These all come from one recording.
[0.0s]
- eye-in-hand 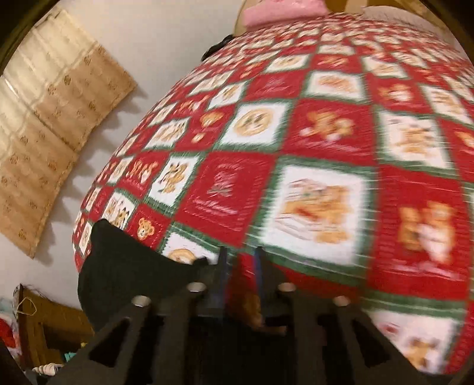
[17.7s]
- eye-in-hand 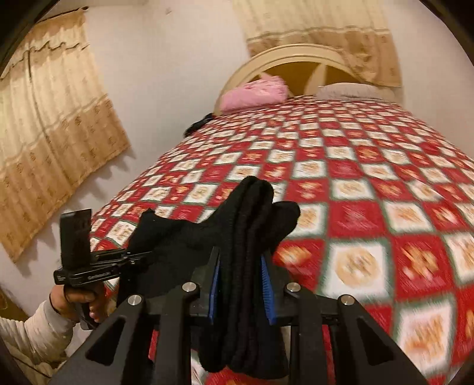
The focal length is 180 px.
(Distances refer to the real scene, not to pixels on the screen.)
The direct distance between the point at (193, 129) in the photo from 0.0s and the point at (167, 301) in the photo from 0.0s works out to 29.1 cm.
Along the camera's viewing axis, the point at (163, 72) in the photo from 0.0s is 124.4 cm out.
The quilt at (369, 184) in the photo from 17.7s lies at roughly 30.4 cm from the camera.
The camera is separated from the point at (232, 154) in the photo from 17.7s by 63.6 cm.
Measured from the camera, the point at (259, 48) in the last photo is 128.9 cm away.
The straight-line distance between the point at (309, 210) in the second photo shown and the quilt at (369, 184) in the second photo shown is 15.8 cm.
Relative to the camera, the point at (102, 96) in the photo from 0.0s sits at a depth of 86.7 cm.
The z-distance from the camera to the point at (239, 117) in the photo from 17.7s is 124.9 cm.
